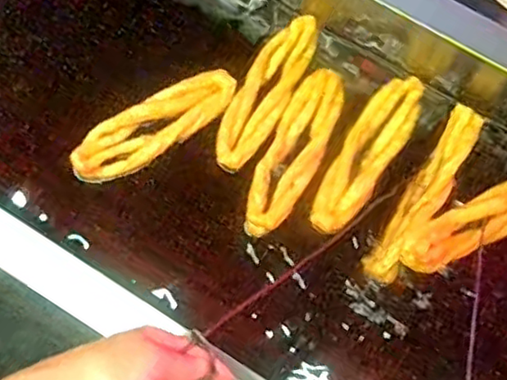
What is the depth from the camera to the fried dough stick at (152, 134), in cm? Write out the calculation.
Edge pixels: (72, 172), (236, 82)
Physical size across the view: about 24.6 cm
Size in pixels = sqrt((236 - 72)^2 + (172 - 82)^2) = 187 px
Focal length: about 650 px
Distance from the camera = focal length * physical size / size in pixels = 650 * 24.6 / 187 = 85.5 cm
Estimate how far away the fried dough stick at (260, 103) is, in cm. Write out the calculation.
Edge pixels: (309, 15), (221, 168)
Physical size across the view: about 23.3 cm
Size in pixels = sqrt((309 - 221)^2 + (168 - 15)^2) = 177 px
Distance from the camera = focal length * physical size / size in pixels = 650 * 23.3 / 177 = 85.6 cm
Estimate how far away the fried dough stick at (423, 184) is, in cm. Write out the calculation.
Edge pixels: (475, 112), (373, 281)
Physical size across the view: about 24.9 cm
Size in pixels = sqrt((475 - 373)^2 + (281 - 112)^2) = 197 px
Distance from the camera = focal length * physical size / size in pixels = 650 * 24.9 / 197 = 82.2 cm
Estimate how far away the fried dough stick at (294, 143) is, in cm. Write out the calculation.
Edge pixels: (335, 73), (252, 236)
Physical size across the view: about 23.9 cm
Size in pixels = sqrt((335 - 252)^2 + (236 - 73)^2) = 183 px
Distance from the camera = focal length * physical size / size in pixels = 650 * 23.9 / 183 = 84.9 cm
